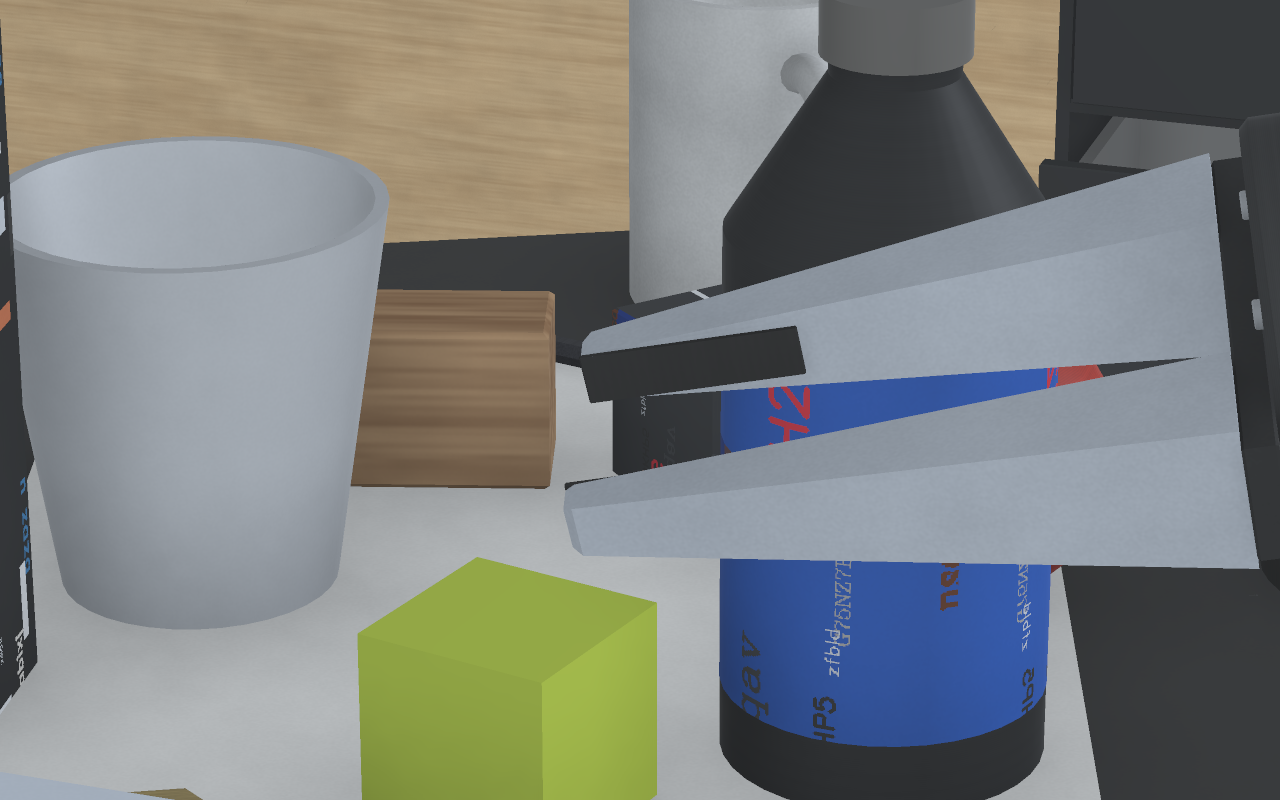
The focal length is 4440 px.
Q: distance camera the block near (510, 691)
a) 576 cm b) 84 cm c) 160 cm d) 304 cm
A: b
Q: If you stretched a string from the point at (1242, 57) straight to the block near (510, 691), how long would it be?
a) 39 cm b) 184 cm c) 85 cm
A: b
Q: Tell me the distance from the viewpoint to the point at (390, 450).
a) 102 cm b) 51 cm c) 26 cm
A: a
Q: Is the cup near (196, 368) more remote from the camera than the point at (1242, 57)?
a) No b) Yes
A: a
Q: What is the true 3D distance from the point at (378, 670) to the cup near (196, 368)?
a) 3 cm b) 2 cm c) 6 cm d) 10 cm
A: d
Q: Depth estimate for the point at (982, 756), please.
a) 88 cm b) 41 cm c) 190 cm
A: a
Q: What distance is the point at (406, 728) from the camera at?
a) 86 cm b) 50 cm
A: a
